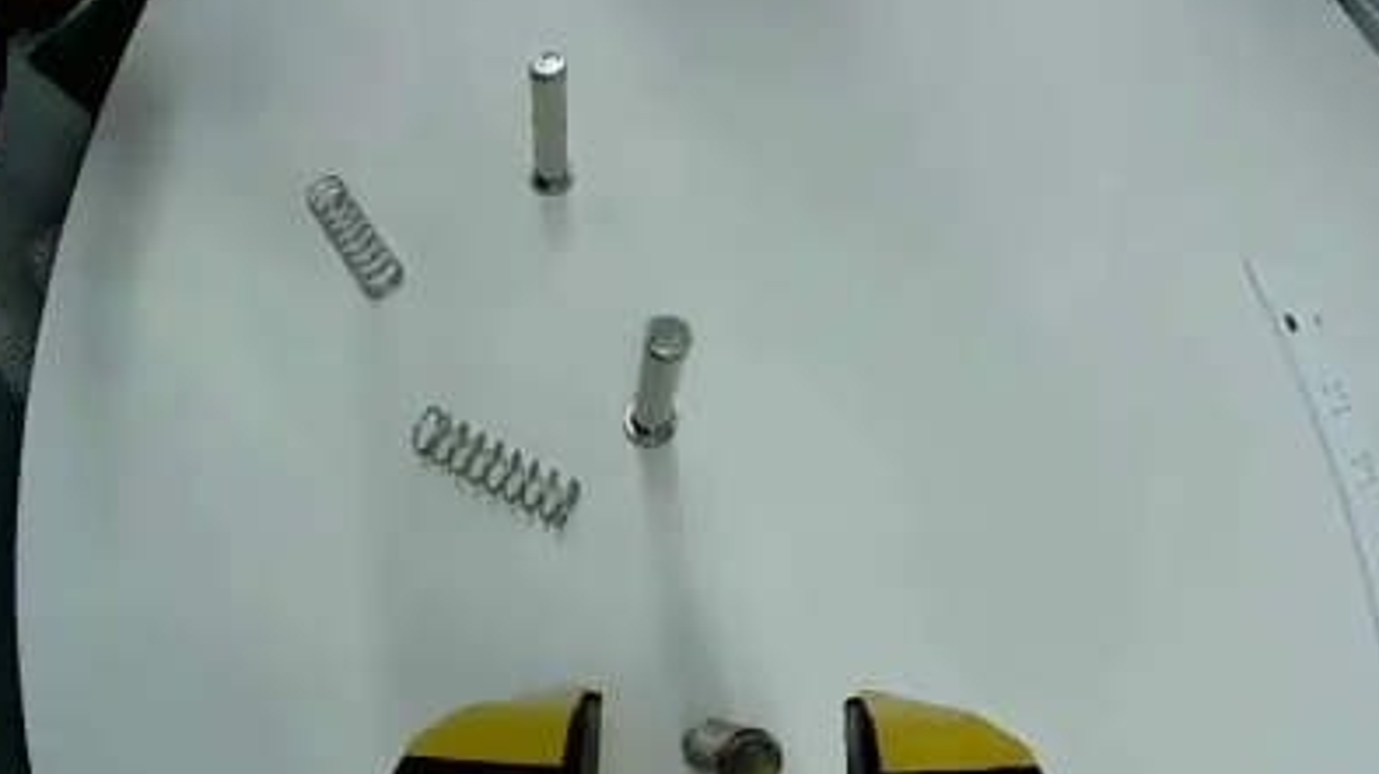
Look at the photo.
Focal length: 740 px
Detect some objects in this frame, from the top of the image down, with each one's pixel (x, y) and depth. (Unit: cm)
metal pin: [547, 75], 21.6 cm
metal spring: [365, 253], 24.5 cm
metal pin: [652, 415], 21.7 cm
metal spring: [442, 439], 21.9 cm

